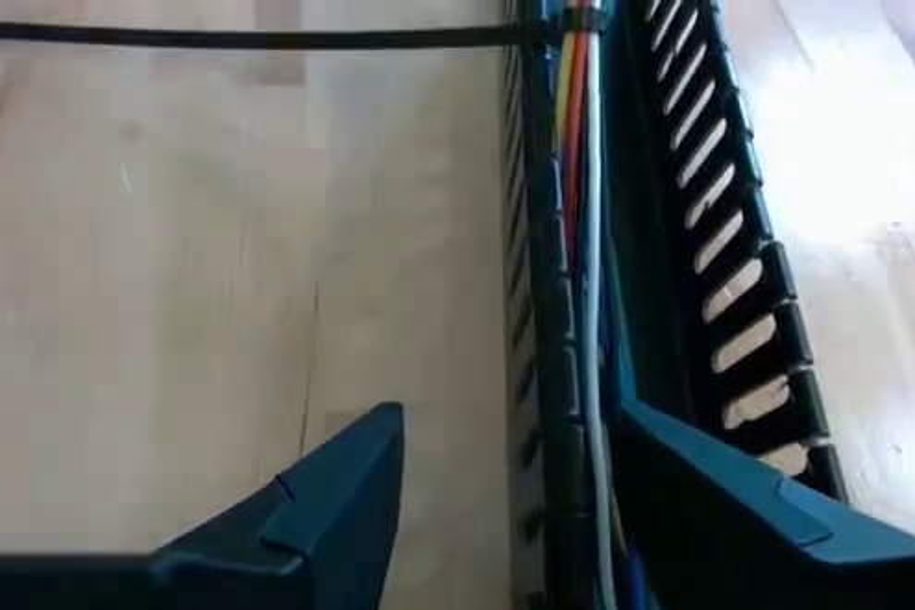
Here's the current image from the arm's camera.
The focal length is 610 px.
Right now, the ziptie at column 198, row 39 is 16cm from the gripper tips.
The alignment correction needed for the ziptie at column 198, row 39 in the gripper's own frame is 10cm to the left and 8cm up.
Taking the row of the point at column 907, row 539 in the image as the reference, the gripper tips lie above it.
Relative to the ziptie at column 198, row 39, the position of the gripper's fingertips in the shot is lower.
